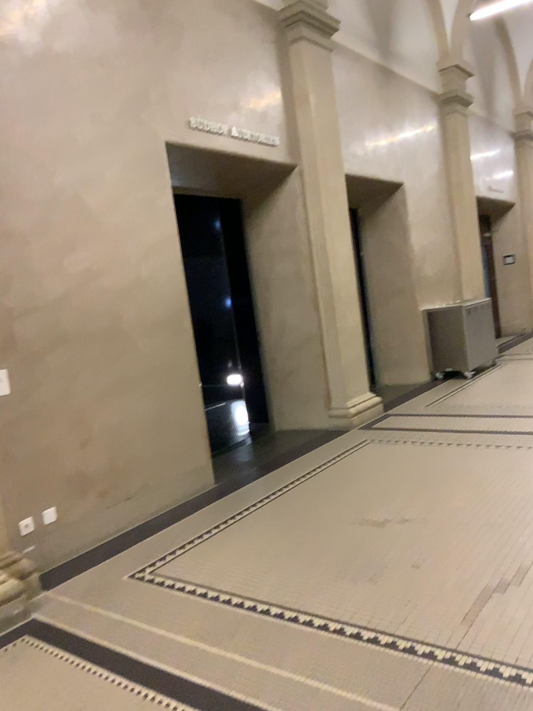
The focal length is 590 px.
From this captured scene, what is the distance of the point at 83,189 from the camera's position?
155 inches

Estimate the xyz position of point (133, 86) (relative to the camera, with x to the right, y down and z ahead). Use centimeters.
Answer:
(-97, -192, 434)

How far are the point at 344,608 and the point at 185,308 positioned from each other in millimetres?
2836

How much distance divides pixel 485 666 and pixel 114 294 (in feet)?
10.2

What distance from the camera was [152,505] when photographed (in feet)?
14.1

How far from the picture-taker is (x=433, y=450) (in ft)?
16.0

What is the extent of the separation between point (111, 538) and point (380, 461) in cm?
215

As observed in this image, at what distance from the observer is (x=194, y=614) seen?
2779 mm

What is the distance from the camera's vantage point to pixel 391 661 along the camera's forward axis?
225cm

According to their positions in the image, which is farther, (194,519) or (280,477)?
(280,477)

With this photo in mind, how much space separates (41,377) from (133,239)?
1.24 m

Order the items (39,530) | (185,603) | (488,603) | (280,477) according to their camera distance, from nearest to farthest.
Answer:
(488,603), (185,603), (39,530), (280,477)

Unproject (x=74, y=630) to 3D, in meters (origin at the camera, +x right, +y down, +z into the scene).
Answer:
(-0.89, 1.32, 2.76)

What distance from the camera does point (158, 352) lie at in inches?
174

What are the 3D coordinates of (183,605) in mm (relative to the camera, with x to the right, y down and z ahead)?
(-397, 1249, 2869)

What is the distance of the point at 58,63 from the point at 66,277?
4.55 feet

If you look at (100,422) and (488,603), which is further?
(100,422)

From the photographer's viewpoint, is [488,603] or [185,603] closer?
[488,603]

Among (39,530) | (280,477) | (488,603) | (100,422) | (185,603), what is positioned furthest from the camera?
(280,477)

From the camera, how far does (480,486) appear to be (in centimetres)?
396

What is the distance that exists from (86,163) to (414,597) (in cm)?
328

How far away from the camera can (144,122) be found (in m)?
4.42

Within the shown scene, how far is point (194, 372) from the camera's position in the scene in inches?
186
